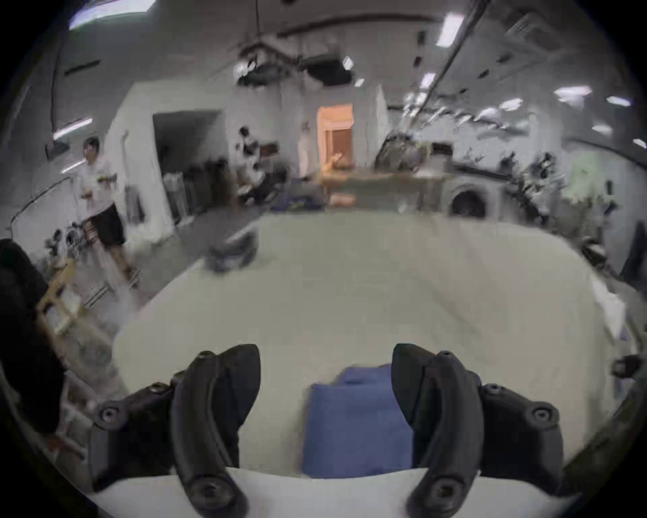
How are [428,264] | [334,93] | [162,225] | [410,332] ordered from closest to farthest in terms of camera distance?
[410,332] → [428,264] → [162,225] → [334,93]

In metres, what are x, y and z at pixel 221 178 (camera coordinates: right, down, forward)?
(-2.377, -1.878, 3.809)

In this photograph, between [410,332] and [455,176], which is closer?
[410,332]

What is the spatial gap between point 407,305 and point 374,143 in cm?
626.5

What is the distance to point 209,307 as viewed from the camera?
1.314 ft

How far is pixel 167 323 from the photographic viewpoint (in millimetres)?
350

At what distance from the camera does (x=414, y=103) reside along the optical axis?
16.633 ft

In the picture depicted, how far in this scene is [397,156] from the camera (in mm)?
1103

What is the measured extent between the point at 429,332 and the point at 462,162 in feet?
4.69

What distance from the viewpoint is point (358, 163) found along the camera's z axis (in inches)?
225.18

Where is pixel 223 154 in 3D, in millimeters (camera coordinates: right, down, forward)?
(-2497, -2609, 3908)

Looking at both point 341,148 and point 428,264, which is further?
point 341,148

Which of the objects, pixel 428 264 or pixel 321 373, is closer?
pixel 321 373

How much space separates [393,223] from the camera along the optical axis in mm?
776

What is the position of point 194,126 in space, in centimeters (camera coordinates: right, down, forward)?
(-350.3, -360.8, 360.9)

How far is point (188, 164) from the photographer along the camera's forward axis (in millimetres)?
4230

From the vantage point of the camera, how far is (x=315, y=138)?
18.333ft

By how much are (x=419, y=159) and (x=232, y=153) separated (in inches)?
174.80

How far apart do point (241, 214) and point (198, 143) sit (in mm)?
3115

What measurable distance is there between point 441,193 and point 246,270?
147.0 centimetres

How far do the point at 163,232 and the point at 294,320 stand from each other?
3685 mm

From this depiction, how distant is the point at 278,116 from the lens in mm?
4945

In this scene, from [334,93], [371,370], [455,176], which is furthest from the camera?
[334,93]
